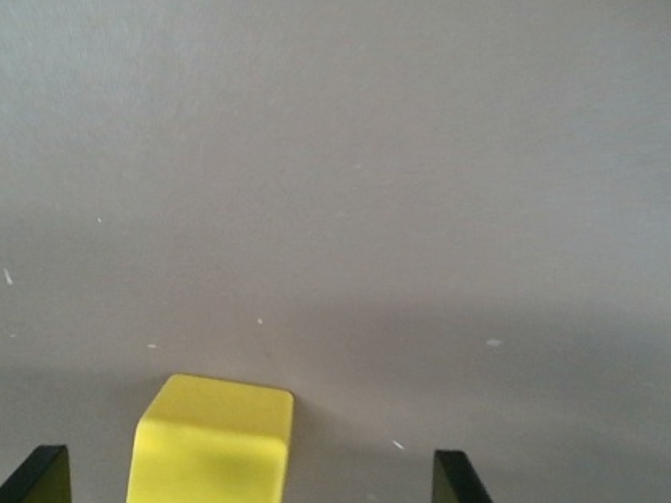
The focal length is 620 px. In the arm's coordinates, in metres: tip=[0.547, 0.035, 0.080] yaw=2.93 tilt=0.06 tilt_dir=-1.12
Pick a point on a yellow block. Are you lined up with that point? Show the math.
Yellow block: at (214, 438)
Going straight down, the gripper lands at: (276, 376)
Offset right in the picture ≈ -0.018 m
Offset up in the picture ≈ -0.008 m
Picture right, in the arm's axes = (cos(yaw), sin(yaw)) = (cos(2.93), sin(2.93)) = (-0.978, 0.210)
Picture up, in the arm's axes = (-sin(yaw), cos(yaw)) = (-0.210, -0.978)
Move = offset right × picture right + offset up × picture up = -0.018 × (-0.978, 0.210) + (-0.008) × (-0.210, -0.978) = (0.019, 0.004) m
Goal = tip + move = (0.547, 0.035) + (0.019, 0.004) = (0.566, 0.039) m
Length of the move = √(0.019² + 0.004²) = 0.019 m
Lined up (within 0.02 m)? 0.019 < 0.02, so yes
